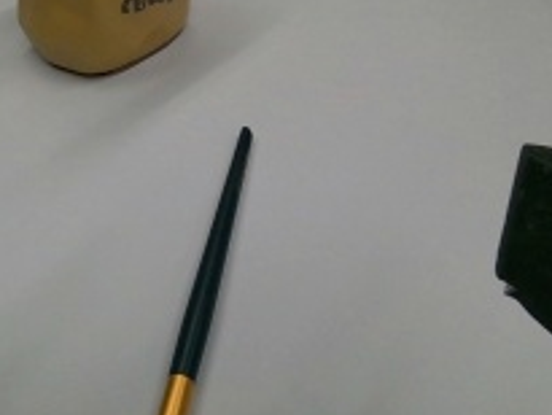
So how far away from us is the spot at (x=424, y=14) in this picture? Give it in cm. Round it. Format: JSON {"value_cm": 31}
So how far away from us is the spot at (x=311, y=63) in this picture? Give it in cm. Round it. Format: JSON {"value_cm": 28}
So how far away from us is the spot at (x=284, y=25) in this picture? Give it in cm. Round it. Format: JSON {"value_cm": 30}
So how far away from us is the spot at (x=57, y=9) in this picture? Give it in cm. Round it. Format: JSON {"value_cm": 23}
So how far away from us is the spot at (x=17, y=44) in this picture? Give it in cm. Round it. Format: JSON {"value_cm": 27}
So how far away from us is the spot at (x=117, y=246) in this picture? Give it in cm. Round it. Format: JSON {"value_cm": 19}
